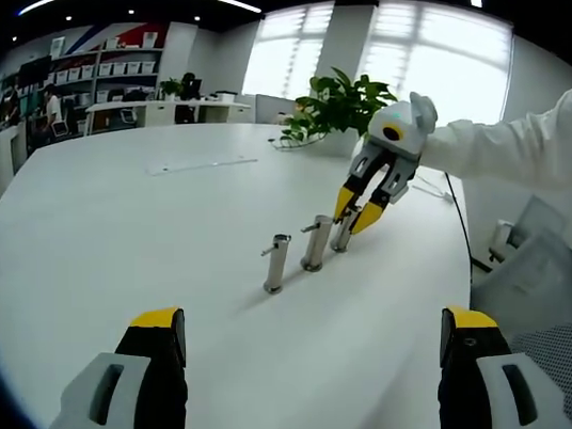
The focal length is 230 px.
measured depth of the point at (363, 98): 778 mm
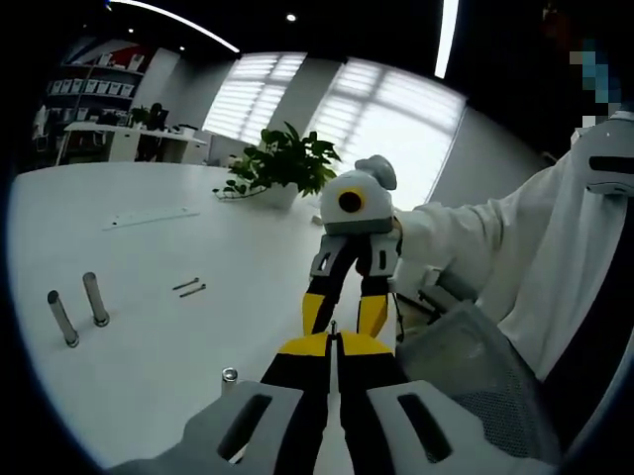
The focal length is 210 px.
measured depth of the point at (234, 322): 254 mm
